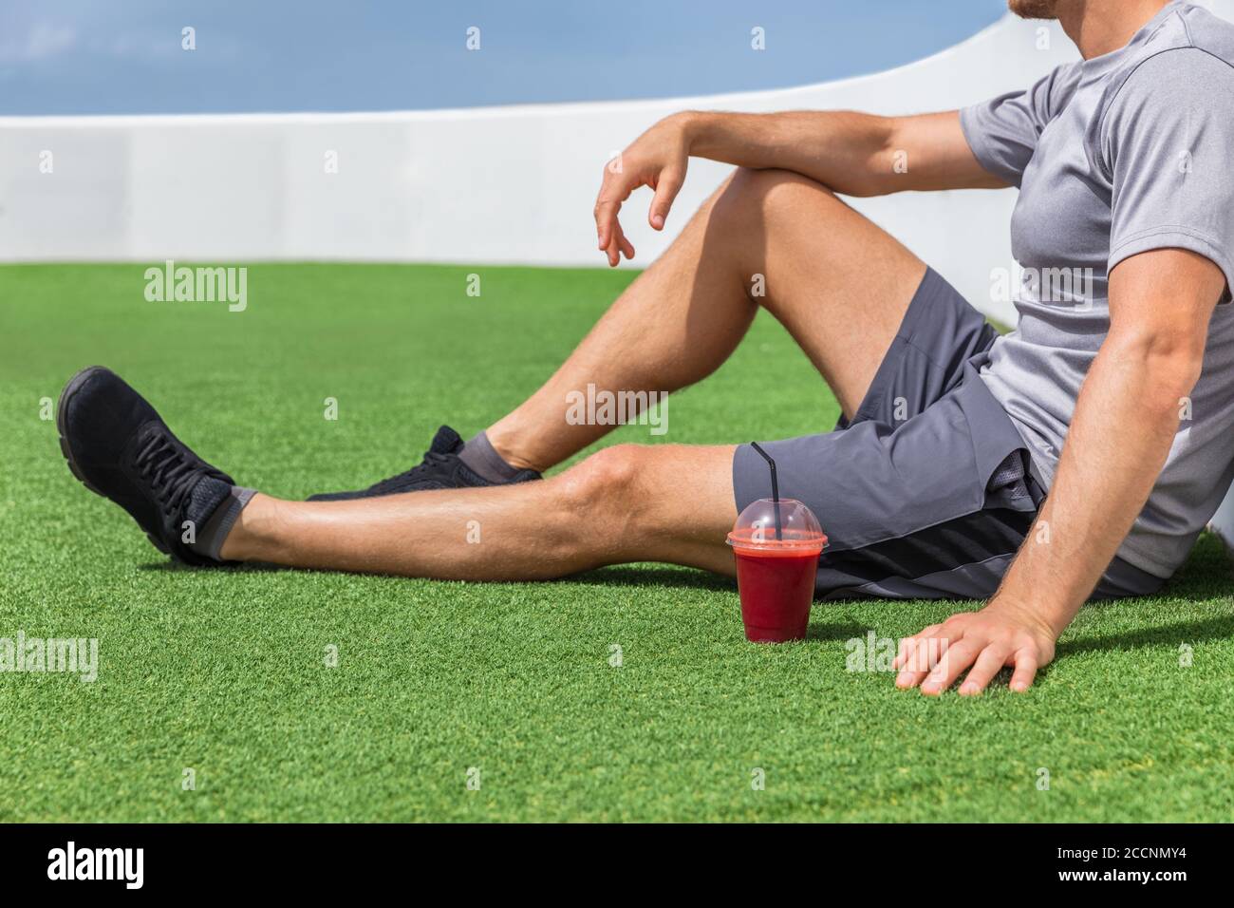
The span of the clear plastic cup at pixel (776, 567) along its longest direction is 15 cm.
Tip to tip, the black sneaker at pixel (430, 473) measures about 29 cm.
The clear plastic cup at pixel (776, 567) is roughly 8 cm across.
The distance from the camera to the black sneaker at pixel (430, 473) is 247 cm.
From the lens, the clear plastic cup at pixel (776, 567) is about 206 cm away.
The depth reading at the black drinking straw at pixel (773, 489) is 214 cm.
